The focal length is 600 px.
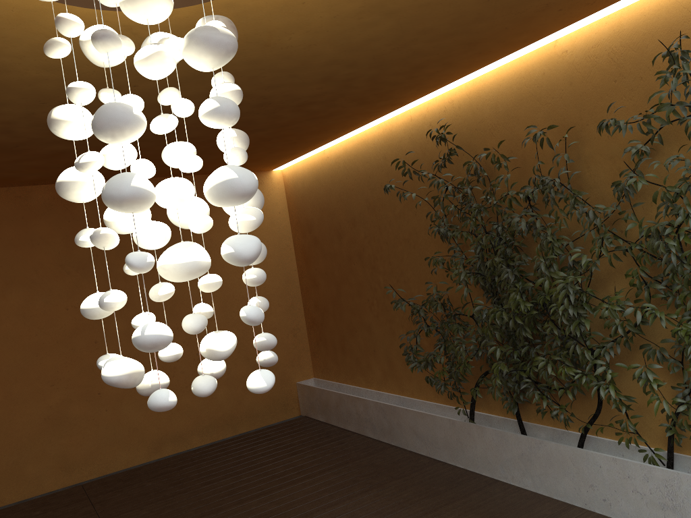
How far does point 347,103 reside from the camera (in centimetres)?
463

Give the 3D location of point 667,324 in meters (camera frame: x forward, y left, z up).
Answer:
(3.45, -1.86, -0.38)

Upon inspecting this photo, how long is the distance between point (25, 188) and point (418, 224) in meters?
3.88

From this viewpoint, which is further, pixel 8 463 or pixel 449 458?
pixel 8 463

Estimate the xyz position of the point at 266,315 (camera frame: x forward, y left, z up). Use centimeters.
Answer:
(713, 94, -68)

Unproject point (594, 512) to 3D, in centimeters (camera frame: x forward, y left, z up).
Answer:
(375, -156, -159)

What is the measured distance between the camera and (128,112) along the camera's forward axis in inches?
61.6

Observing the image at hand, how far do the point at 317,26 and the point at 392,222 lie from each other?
2765mm

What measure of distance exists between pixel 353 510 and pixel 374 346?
204cm

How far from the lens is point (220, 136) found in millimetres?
2053

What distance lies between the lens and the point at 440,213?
4993 mm

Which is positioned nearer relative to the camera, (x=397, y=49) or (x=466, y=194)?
(x=397, y=49)

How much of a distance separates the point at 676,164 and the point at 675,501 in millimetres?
1836

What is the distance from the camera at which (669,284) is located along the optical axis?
3.41m

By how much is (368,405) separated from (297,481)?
45.2 inches

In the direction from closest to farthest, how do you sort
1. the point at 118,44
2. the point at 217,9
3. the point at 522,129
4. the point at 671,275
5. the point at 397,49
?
the point at 118,44
the point at 217,9
the point at 671,275
the point at 397,49
the point at 522,129

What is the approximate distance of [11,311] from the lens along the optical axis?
5.77 metres

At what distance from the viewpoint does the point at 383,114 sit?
5192 millimetres

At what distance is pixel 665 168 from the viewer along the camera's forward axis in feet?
11.0

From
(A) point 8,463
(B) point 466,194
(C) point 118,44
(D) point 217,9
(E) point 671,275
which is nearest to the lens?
(C) point 118,44

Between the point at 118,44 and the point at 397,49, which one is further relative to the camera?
the point at 397,49

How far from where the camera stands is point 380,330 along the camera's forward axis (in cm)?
599

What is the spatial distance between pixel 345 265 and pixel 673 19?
3.90 metres
